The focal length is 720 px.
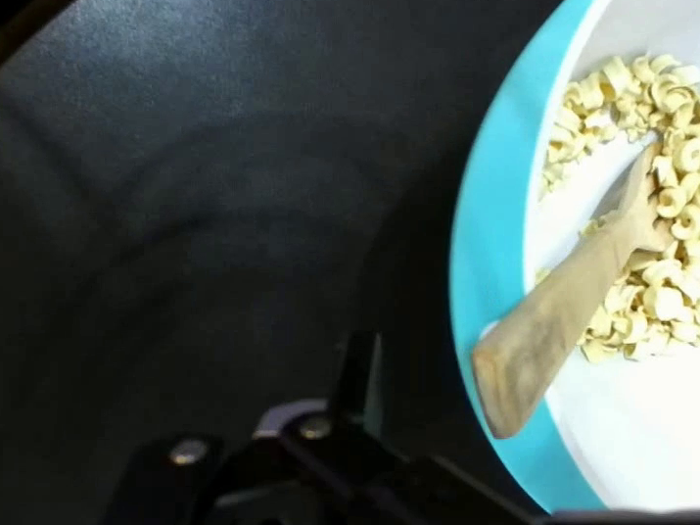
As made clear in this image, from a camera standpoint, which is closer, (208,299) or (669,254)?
(208,299)

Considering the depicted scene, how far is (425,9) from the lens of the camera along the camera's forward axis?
1.196ft

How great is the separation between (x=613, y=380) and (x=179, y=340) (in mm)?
223

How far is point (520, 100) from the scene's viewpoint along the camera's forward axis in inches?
8.58

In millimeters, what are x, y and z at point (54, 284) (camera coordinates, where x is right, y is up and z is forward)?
(-126, -10, 331)

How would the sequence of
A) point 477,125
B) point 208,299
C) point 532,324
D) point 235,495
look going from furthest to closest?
1. point 477,125
2. point 208,299
3. point 532,324
4. point 235,495

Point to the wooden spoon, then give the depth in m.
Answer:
[554,315], 0.207 m

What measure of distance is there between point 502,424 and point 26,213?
23.7 centimetres

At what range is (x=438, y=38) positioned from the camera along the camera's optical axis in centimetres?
36.8

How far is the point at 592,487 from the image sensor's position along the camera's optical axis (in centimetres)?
23.5

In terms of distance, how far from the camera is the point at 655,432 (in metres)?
0.354

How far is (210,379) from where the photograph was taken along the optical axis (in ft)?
1.158

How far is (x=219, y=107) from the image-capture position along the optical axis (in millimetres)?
343

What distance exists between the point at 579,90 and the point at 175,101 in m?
0.196

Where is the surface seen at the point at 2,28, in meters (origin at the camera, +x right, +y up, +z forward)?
(-0.377, 0.255, 0.860)

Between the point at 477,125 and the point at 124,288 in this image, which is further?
the point at 477,125

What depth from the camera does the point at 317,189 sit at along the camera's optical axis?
1.176 feet

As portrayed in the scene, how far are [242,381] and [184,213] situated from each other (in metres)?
0.085
